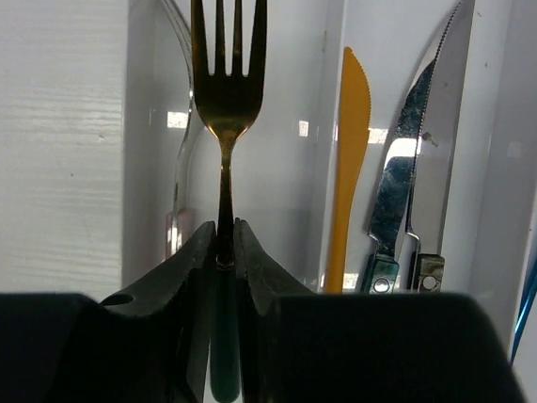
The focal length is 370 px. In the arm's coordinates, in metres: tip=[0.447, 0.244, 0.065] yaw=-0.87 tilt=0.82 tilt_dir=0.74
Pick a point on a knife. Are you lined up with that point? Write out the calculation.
Knife: pixel (427, 207)
Where the gripper would land if lowered straight down: (224, 229)
Offset right in the picture ≈ 0.092 m
Offset up in the picture ≈ 0.005 m
Picture right, in the arm's axes = (cos(yaw), sin(yaw)) = (cos(-0.87), sin(-0.87)) = (0.645, -0.764)
Picture up, in the arm's axes = (-sin(yaw), cos(yaw)) = (0.764, 0.645)
Move = offset right × picture right + offset up × picture up = 0.092 × (0.645, -0.764) + 0.005 × (0.764, 0.645) = (0.063, -0.067) m
Target = tip + move = (0.447, 0.244) + (0.063, -0.067) = (0.510, 0.177) m
Length of the move = √(0.063² + (-0.067)²) = 0.092 m
Lined up (within 0.02 m)? 0.092 ≥ 0.02, so no
